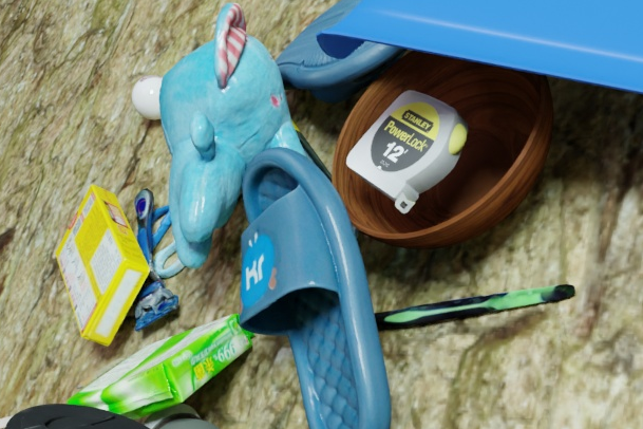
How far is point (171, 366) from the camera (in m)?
0.657
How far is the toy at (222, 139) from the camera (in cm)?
70.4
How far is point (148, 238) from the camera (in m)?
0.782
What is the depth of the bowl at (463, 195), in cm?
60.6
